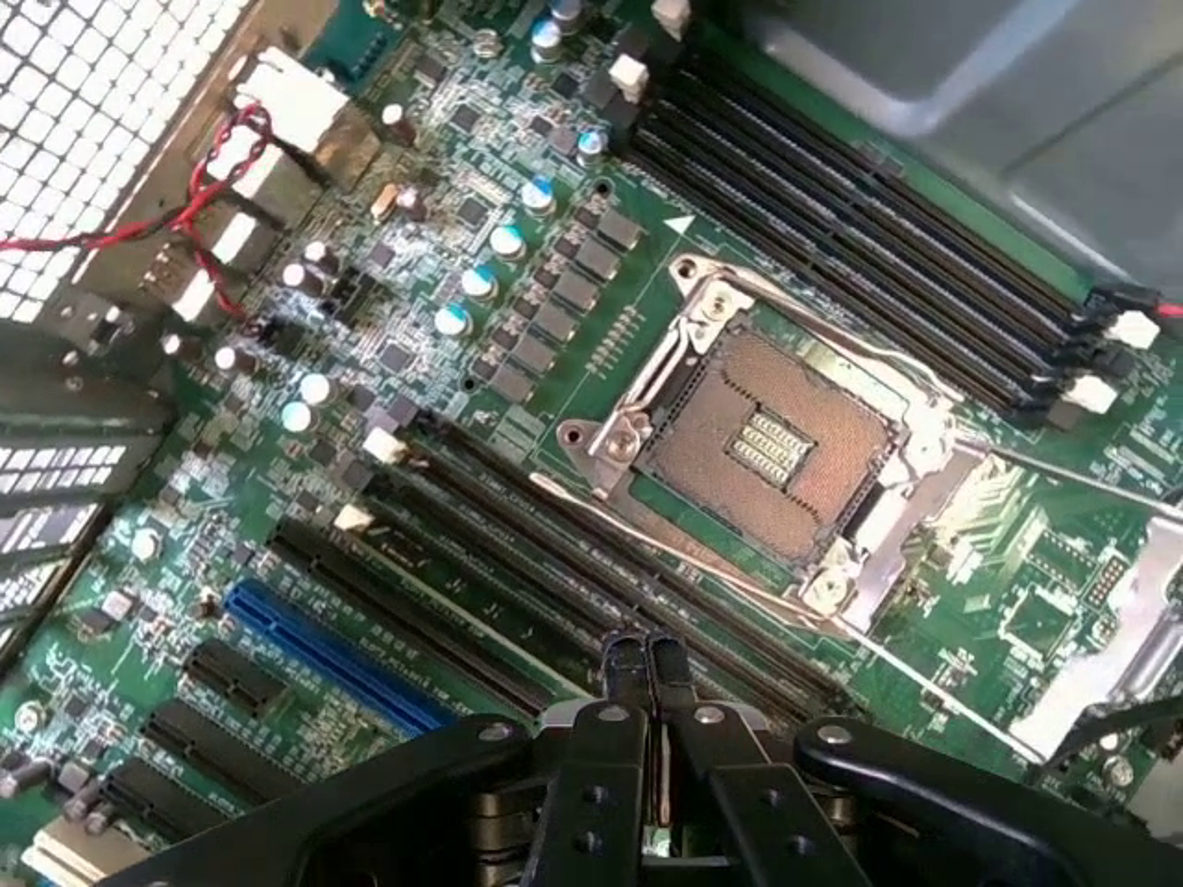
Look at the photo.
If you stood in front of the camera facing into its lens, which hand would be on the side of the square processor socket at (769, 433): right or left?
left
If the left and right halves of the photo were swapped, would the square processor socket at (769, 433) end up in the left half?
yes
